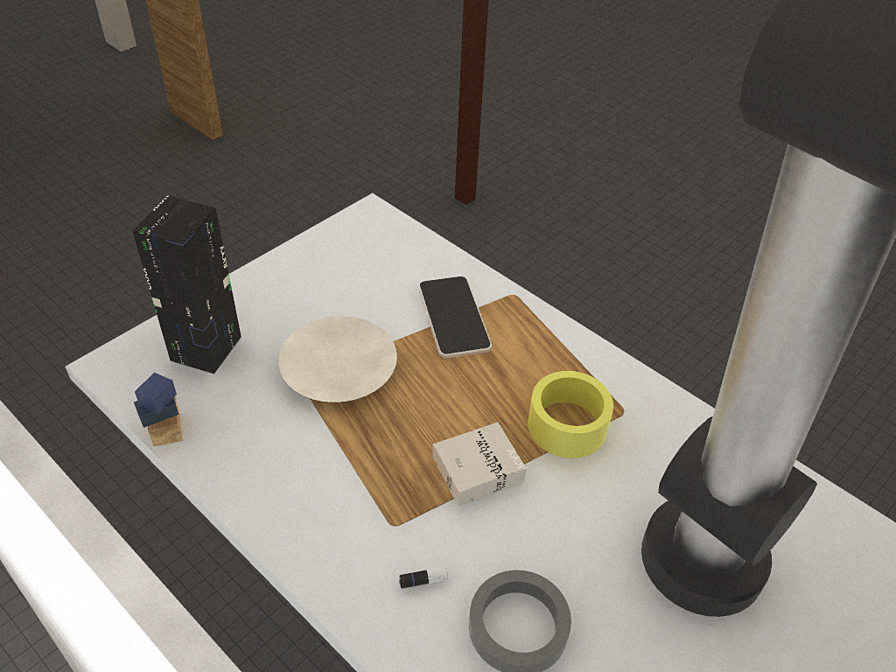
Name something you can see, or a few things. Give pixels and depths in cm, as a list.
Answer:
- battery [423,577]: 90.3 cm
- box [189,282]: 99.7 cm

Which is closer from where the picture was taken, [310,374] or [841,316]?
[841,316]

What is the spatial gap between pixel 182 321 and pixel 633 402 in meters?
0.57

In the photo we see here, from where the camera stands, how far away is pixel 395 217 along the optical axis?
1.35 meters

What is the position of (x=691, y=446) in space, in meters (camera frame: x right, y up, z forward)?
(0.233, -0.106, 0.823)

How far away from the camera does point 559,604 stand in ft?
2.87

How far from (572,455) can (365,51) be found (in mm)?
2528

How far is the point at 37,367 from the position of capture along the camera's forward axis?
6.762 feet

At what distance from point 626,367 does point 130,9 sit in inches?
117.93

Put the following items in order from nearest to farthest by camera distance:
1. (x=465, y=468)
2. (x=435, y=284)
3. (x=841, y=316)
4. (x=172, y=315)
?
(x=841, y=316)
(x=465, y=468)
(x=172, y=315)
(x=435, y=284)

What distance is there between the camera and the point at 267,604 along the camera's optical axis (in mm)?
1656

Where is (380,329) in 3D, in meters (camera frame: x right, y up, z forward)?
(-0.090, 0.009, 1.149)

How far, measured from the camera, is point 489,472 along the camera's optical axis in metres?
0.98

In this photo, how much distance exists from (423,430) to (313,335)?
8.25 inches

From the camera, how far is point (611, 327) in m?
2.22

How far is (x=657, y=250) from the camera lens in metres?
2.44

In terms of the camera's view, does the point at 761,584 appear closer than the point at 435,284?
Yes

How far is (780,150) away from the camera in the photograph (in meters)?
2.82
